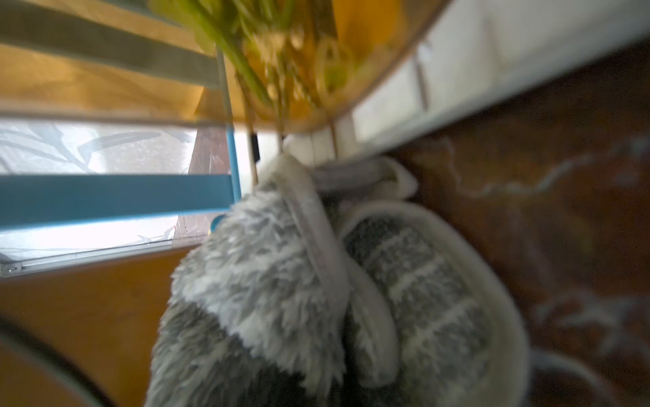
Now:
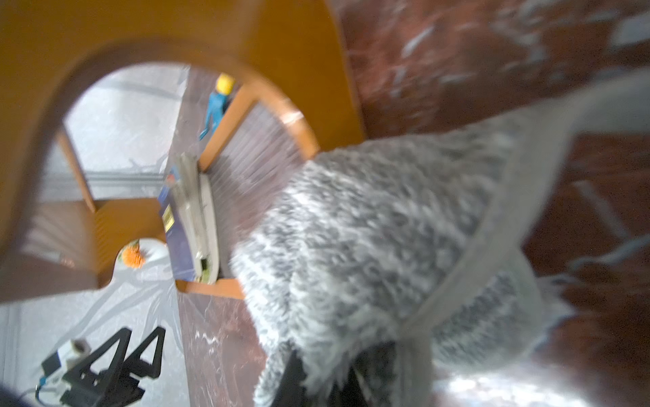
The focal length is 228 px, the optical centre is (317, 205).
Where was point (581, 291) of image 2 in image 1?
moved
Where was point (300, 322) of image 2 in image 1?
moved
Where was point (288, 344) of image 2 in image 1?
moved
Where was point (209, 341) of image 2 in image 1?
out of view
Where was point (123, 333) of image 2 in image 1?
out of view
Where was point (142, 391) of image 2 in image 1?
out of view
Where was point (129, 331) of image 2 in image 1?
out of view
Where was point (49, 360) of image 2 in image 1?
out of view
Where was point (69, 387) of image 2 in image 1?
out of view
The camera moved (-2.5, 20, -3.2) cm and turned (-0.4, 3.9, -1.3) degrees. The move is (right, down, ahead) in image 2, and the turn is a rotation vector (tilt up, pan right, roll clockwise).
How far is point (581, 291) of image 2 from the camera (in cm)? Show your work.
Same point in image 1: it moved, so can't triangulate
Estimated depth ≈ 7.9 cm
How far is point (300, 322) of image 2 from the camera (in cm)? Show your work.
Same point in image 1: it moved, so can't triangulate
Estimated depth ≈ 7.1 cm
